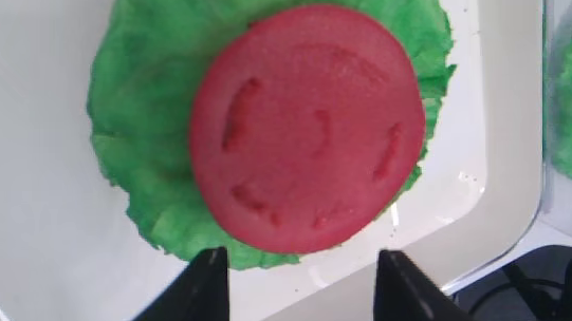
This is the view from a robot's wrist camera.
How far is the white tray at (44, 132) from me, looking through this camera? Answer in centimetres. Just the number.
15.7

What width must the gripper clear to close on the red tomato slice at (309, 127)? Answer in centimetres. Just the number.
7.9

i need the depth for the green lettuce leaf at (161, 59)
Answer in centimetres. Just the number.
14.3

